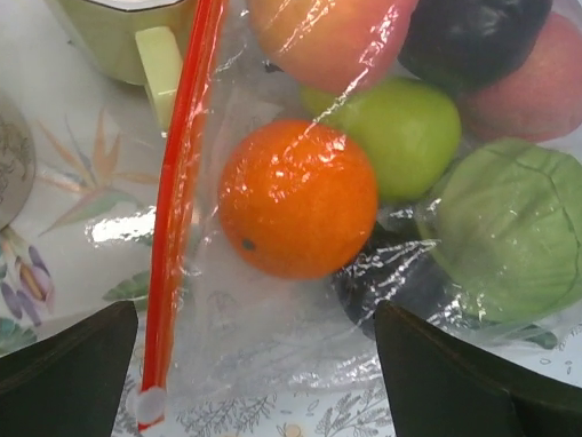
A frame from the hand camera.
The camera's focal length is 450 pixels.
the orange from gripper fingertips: 5.7 cm
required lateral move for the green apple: Right
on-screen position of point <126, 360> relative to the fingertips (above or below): Below
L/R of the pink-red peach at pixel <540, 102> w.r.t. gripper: Right
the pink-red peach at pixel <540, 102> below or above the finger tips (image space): Above
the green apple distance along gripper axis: 10.4 cm
